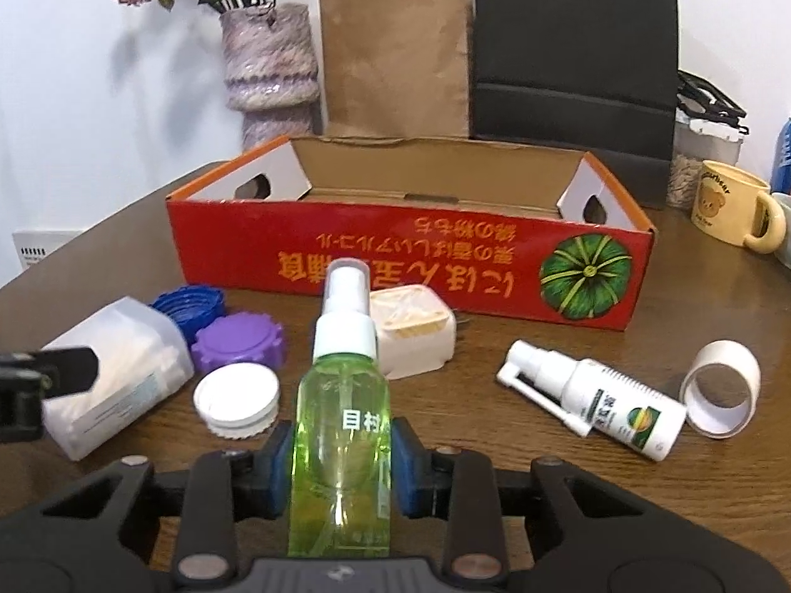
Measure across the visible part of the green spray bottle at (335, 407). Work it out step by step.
Real size ≈ 2.8 cm
Edge pixels: (295, 407), (390, 409)
Size in pixels = √((390 - 295)² + (409 - 407)²) = 95 px
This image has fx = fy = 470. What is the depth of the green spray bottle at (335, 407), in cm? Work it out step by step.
Depth = focal length · real size / size in pixels = 470 · 2.8 / 95 = 13.9 cm
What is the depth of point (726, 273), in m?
0.334
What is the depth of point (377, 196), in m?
0.502
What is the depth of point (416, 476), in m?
0.098
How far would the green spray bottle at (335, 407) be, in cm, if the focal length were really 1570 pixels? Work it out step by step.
Depth = focal length · real size / size in pixels = 1570 · 2.8 / 95 = 46.3 cm
